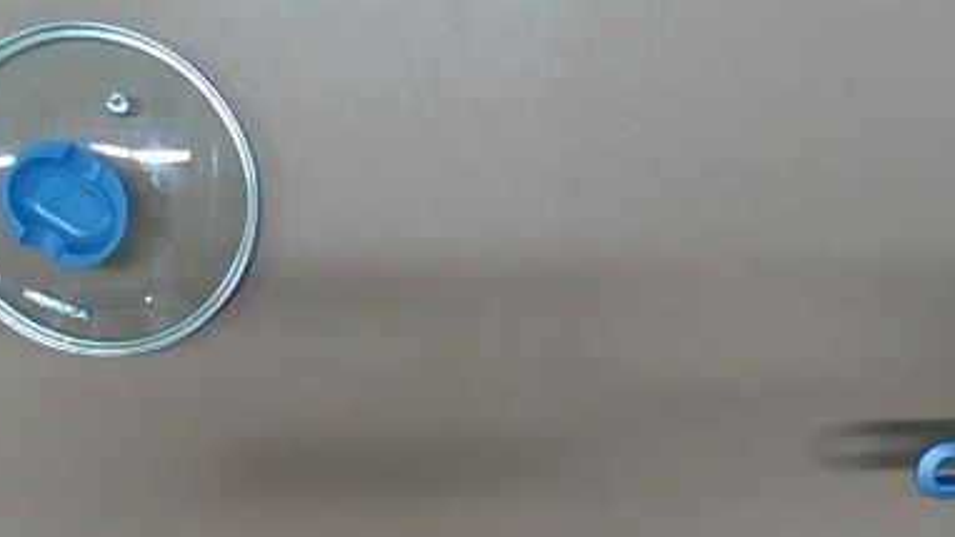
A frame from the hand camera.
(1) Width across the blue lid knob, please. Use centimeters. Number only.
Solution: 6.2
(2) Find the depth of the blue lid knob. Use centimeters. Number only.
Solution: 47.3
